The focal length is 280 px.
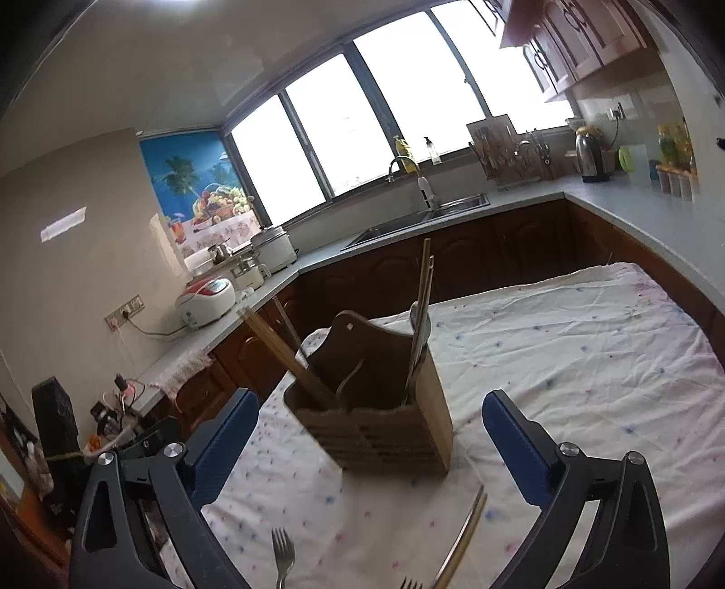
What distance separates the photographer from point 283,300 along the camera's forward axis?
1.425 meters

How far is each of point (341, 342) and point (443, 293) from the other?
1.124 meters

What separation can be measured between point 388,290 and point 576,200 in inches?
39.19

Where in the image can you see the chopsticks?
(462, 539)

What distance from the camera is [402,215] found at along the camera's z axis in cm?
180.1

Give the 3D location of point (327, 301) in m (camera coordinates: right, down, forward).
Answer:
(-0.236, -0.048, 1.608)

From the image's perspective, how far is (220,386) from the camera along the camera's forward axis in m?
1.006

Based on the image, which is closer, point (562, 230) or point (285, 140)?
point (562, 230)

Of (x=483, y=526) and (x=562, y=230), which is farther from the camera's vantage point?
(x=562, y=230)

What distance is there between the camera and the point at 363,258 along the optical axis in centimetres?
138.9

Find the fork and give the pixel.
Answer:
[283, 557]

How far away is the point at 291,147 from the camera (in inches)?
75.39

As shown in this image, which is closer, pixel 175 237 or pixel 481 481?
pixel 481 481

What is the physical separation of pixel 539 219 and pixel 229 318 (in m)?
1.481

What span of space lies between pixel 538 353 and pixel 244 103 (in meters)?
2.661

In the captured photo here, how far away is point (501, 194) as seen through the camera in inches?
47.66

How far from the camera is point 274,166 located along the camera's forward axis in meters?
2.045

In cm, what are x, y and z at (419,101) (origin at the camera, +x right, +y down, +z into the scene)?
(34.9, -141.0, 147.2)

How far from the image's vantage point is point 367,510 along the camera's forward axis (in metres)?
0.252
